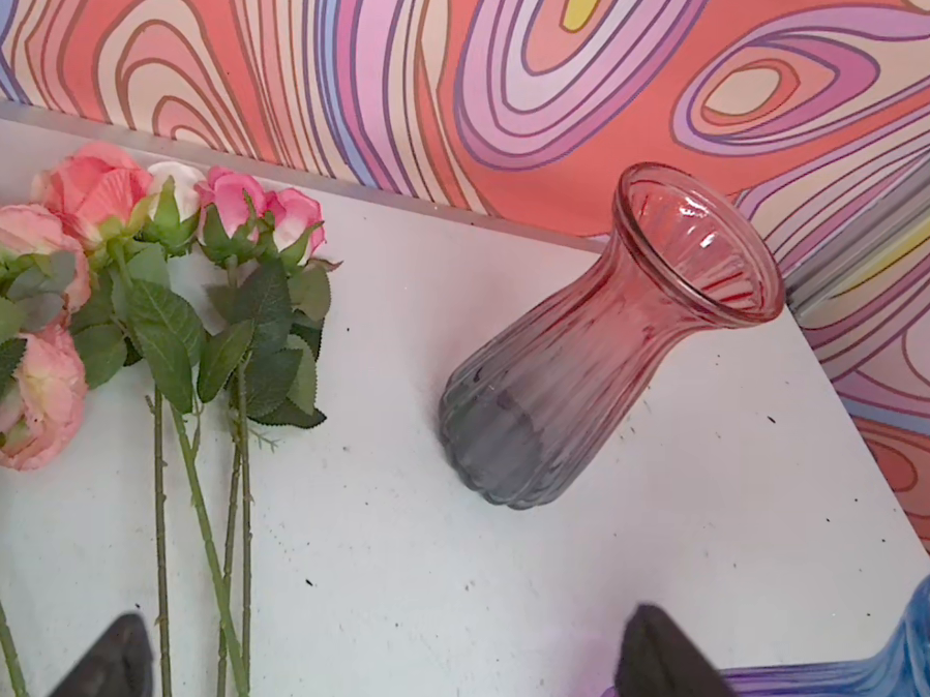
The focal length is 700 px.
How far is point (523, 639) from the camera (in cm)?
41.9
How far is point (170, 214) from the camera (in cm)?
45.8
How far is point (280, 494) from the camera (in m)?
0.414
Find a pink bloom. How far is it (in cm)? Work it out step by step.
Pixel: (33, 423)
Opposite edges: (9, 467), (73, 344)
Size in pixels = √((73 - 9)² + (467 - 344)²) = 139 px
Actual size ≈ 6.7 cm
Distance = focal length · actual size / size in pixels = 700 · 6.7 / 139 = 33.7 cm
